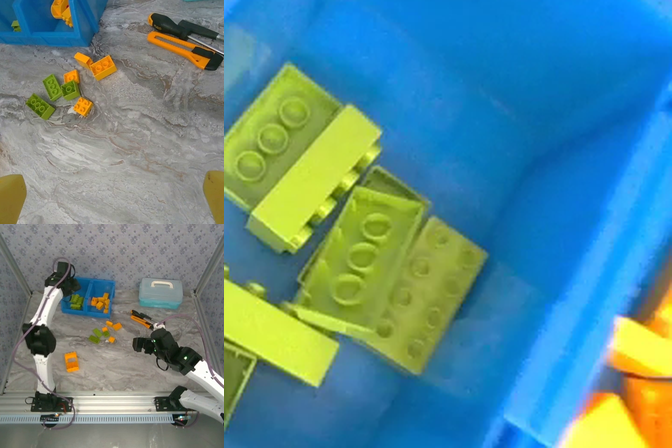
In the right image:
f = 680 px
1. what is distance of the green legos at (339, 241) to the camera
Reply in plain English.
I'd estimate 28.1 cm.
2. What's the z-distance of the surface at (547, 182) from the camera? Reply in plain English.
Somewhere near 30.1 cm.
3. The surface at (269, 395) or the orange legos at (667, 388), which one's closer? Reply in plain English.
Going with the surface at (269, 395).
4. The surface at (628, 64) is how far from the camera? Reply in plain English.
The camera is 27.6 cm from the surface at (628, 64).
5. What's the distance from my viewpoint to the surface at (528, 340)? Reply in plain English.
Close to 21.5 cm.
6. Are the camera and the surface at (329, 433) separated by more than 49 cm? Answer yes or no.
no
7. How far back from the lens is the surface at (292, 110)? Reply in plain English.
I'd say 29.6 cm.
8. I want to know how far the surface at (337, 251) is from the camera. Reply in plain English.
Approximately 28.0 cm.
